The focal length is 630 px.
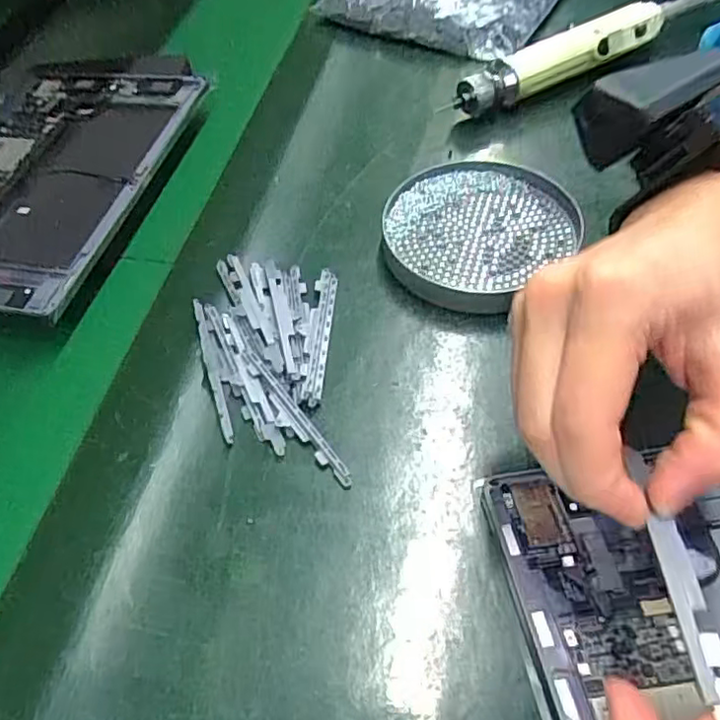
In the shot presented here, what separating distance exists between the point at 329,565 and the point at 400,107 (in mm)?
359

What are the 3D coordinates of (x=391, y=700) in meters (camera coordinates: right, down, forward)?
(0.011, 0.133, 0.252)

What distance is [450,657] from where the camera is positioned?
260 millimetres

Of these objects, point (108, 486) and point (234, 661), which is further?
point (108, 486)

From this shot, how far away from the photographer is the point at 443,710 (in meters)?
0.249

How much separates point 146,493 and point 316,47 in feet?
1.344

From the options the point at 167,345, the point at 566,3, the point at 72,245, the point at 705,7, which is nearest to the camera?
the point at 167,345

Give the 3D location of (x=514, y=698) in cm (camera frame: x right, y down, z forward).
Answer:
(5.7, 12.8, 25.0)

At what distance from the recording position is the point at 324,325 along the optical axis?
0.354m

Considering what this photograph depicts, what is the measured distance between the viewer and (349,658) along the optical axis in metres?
0.261

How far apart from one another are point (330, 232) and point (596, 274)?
22.7cm

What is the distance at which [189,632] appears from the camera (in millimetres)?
266

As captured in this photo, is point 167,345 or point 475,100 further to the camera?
point 475,100

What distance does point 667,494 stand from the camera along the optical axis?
216 mm

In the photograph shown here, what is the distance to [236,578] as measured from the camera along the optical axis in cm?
27.9

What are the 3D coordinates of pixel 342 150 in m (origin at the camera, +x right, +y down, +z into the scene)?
(-0.014, -0.153, 0.450)

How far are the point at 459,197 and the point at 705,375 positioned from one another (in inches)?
8.83

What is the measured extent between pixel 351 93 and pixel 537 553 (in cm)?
37.3

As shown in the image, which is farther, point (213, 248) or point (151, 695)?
point (213, 248)

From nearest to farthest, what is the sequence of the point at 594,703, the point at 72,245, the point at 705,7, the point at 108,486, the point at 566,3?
the point at 594,703 → the point at 108,486 → the point at 72,245 → the point at 705,7 → the point at 566,3

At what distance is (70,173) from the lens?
41.2cm

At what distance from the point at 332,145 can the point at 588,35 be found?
20.6cm

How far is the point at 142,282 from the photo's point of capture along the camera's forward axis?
0.383 m
